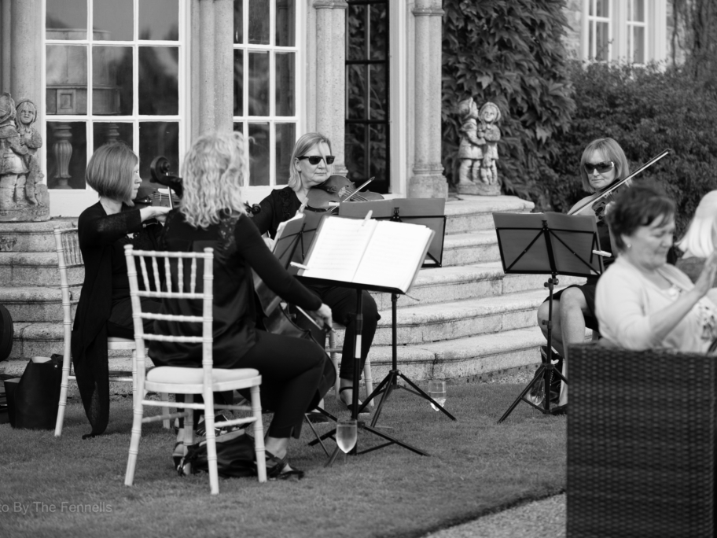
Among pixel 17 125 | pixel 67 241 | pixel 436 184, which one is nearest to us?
pixel 67 241

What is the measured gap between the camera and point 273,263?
944 cm

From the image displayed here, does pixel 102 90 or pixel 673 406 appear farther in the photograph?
pixel 102 90

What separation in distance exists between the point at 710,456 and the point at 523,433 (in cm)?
451

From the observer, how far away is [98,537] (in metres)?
8.07

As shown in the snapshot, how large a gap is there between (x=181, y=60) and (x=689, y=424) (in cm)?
1066

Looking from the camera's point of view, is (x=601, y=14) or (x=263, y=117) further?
(x=601, y=14)

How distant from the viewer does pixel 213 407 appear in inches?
369

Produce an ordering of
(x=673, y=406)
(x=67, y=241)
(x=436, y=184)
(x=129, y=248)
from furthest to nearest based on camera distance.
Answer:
(x=436, y=184) → (x=67, y=241) → (x=129, y=248) → (x=673, y=406)

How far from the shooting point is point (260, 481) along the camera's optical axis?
9.59 meters

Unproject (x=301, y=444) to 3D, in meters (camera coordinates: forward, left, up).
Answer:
(11.05, 0.28, -0.85)

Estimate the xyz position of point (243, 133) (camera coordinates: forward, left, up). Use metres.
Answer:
(17.93, 0.90, 1.06)

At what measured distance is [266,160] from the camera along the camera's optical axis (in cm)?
1825

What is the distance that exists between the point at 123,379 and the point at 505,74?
1085cm

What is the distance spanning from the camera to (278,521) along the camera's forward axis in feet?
27.7

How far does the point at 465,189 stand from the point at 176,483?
1205cm

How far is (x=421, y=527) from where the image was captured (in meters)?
8.29

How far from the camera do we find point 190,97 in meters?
17.2

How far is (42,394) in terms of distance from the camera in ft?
38.8

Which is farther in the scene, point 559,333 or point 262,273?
point 559,333

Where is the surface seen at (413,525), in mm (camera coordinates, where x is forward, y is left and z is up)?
(8329, -199, -931)

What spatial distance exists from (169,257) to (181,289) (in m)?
0.14

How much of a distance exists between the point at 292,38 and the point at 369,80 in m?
2.36
